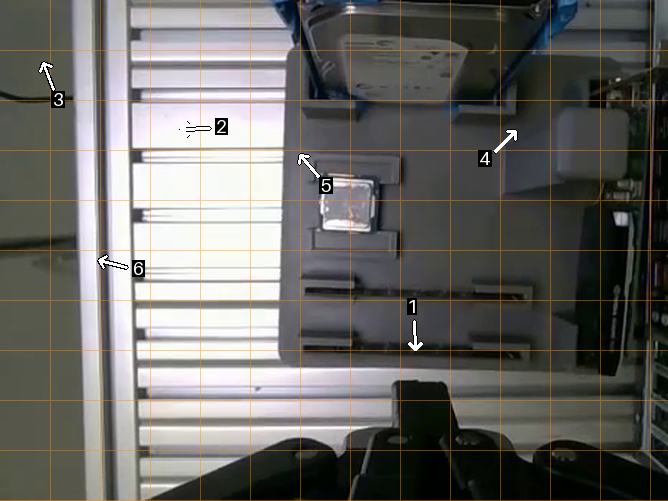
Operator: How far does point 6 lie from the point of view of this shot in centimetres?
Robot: 38.7 centimetres
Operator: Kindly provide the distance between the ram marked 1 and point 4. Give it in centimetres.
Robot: 15.5 centimetres
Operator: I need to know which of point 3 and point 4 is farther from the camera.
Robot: point 3
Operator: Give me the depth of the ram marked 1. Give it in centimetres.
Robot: 36.7 centimetres
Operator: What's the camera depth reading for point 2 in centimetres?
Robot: 38.0 centimetres
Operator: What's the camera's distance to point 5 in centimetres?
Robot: 36.6 centimetres
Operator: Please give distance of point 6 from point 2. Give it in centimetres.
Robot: 10.2 centimetres
